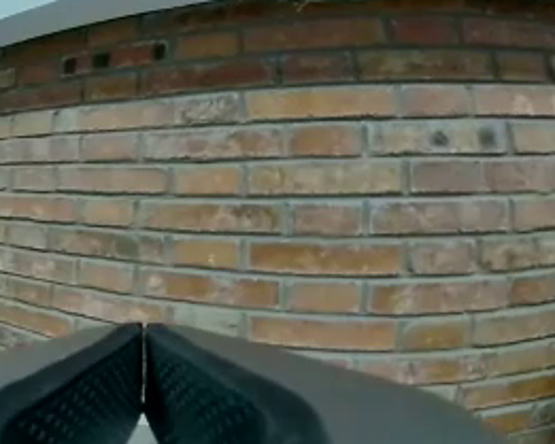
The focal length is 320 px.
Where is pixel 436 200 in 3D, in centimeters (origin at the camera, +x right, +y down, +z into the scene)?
(23.7, -2.5, 49.6)

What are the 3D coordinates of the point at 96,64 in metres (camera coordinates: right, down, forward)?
(-0.313, -0.284, 0.468)

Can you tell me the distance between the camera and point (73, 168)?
0.49 m

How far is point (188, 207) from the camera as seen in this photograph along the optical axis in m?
0.49

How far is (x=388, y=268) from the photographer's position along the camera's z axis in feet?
1.65

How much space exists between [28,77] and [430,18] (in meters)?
0.76

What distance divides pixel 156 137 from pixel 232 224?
0.19 metres

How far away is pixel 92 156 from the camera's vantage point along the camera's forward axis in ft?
1.59

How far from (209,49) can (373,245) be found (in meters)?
0.39

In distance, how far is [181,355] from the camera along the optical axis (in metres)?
0.09

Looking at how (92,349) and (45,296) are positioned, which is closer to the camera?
(92,349)

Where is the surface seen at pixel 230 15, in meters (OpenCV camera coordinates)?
(-0.057, -0.336, 0.464)

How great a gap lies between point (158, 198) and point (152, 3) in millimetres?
320

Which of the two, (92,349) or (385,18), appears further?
(385,18)

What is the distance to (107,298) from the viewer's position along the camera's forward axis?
1.668 feet

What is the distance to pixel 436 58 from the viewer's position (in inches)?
18.73

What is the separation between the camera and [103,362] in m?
0.08

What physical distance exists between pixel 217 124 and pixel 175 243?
0.20m

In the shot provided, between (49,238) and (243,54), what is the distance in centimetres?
48.5

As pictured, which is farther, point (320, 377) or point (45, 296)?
point (45, 296)

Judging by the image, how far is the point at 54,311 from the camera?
0.51 meters
